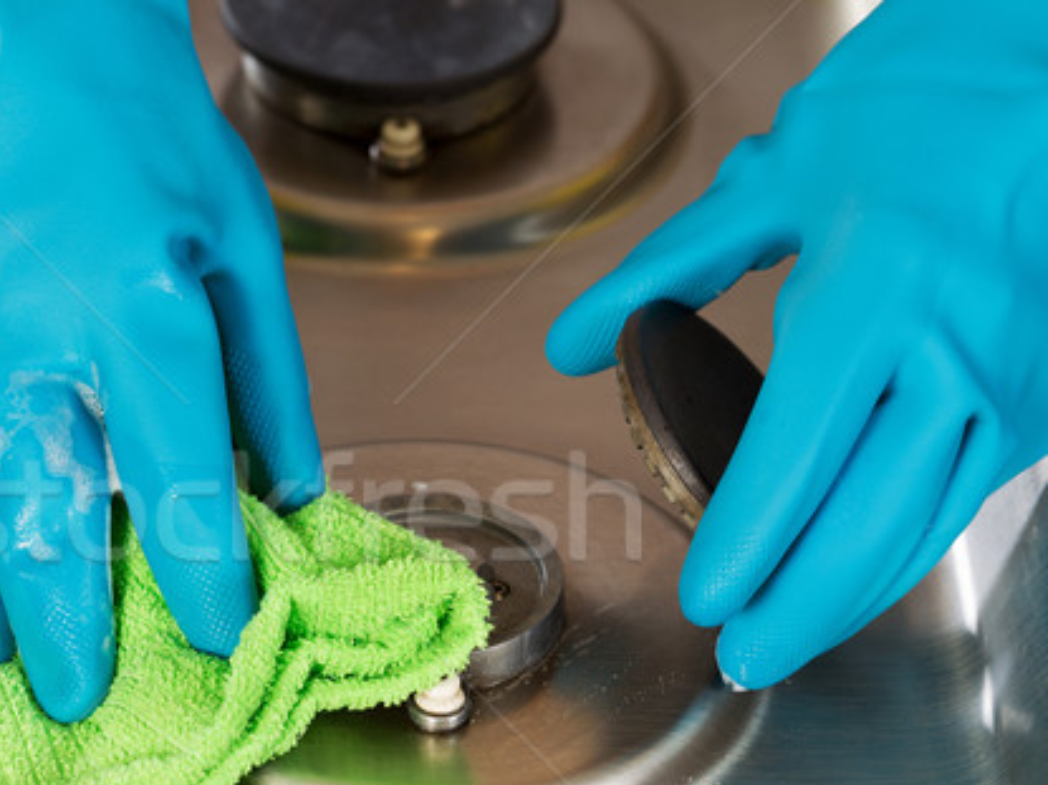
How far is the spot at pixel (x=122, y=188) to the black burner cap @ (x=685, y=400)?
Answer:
158 millimeters or so.
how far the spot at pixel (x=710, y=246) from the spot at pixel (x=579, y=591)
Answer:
roughly 114 millimeters
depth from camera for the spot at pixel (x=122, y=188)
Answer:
Roughly 749 millimeters.
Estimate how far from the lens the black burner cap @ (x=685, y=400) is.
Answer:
Around 718 millimeters.
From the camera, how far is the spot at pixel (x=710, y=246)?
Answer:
The depth is 747 millimeters.
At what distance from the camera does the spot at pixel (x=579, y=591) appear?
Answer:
806 millimeters.
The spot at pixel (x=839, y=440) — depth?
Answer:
Depth: 706 millimeters.
